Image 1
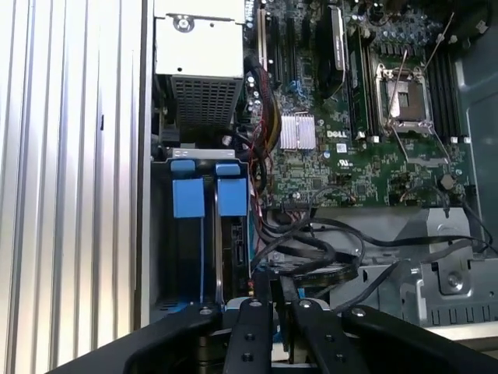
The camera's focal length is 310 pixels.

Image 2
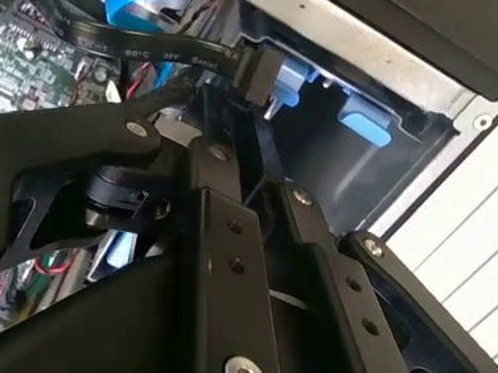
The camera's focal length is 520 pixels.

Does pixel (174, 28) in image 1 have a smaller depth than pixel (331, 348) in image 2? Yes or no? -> no
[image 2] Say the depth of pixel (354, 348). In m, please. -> ~0.077 meters
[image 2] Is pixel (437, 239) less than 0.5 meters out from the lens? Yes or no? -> yes
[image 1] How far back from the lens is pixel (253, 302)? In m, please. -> ~0.111 meters
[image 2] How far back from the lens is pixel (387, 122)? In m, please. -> ~0.162 meters
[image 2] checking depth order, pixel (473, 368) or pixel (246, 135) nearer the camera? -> pixel (473, 368)
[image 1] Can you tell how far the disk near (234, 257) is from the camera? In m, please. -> ~0.213 meters
